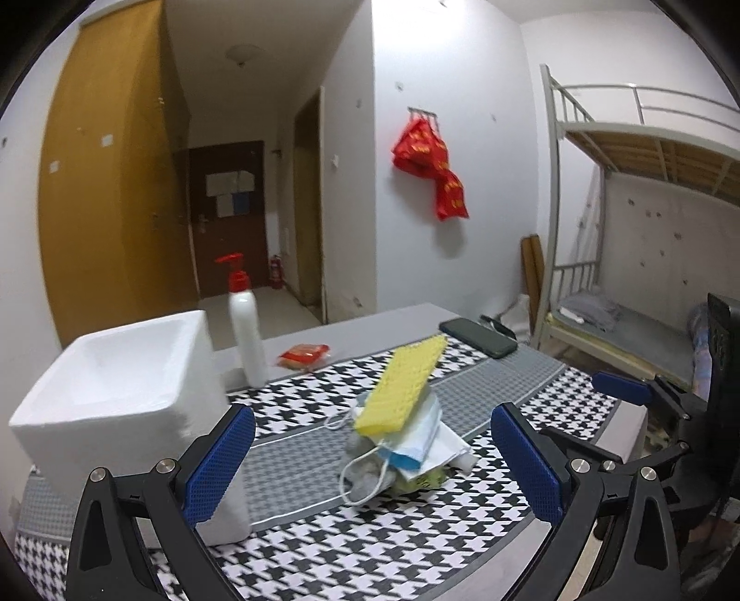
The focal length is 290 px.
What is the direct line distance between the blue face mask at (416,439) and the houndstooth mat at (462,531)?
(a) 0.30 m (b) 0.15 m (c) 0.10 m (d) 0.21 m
c

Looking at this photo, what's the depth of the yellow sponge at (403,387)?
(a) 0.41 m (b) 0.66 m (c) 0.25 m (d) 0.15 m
c

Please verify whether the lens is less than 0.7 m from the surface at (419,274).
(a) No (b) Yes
a

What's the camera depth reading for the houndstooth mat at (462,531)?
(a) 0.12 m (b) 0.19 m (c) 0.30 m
b

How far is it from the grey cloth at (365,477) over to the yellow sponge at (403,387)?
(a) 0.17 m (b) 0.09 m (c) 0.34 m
b

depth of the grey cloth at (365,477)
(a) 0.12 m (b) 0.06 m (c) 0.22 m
c

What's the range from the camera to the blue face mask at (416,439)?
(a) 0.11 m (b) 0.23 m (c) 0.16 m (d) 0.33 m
b

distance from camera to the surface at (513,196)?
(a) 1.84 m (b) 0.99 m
a

